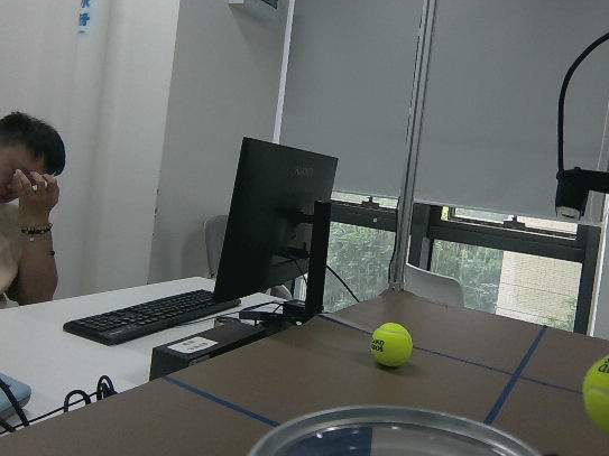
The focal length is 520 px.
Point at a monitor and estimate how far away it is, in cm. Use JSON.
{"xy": [280, 182], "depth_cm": 111.3}
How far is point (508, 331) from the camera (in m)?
1.142
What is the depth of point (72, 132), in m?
2.288
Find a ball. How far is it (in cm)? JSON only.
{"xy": [393, 344], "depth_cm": 83.3}
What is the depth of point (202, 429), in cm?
58.1
